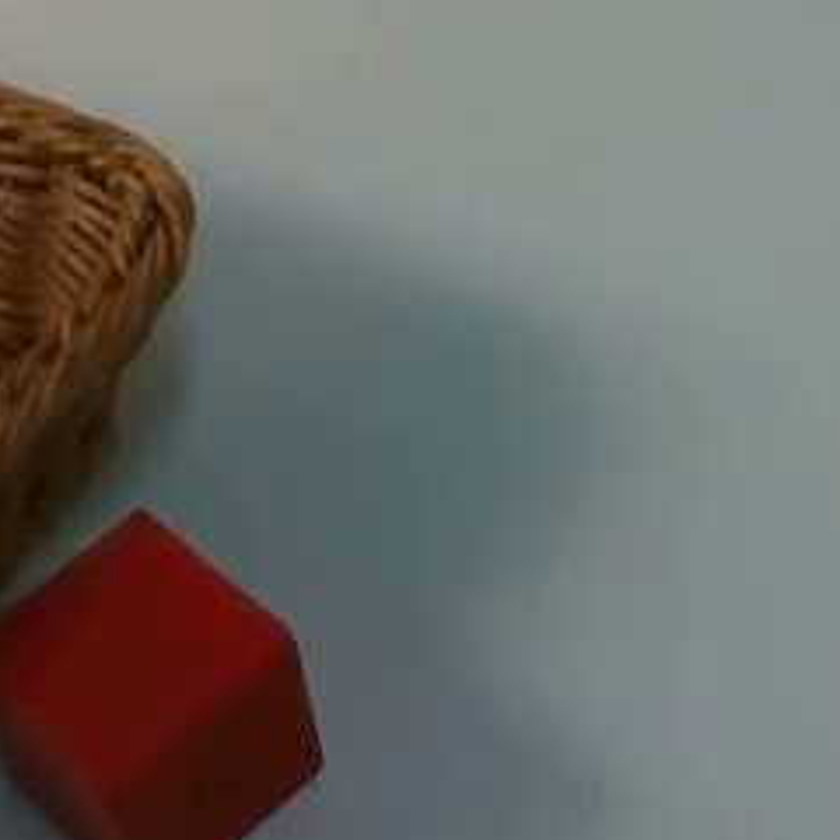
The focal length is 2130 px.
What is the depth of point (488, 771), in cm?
45.4
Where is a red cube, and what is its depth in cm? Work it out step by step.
Location: (138, 680)
Edge pixels: (42, 584), (258, 823)
Span in pixels = √((258 − 42)² + (823 − 584)²) = 322 px
True span ≈ 6.7 cm
Distance = focal length × true span / span in pixels = 2130 × 6.7 / 322 = 44.3 cm
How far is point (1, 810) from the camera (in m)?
0.459
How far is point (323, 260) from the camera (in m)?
0.559
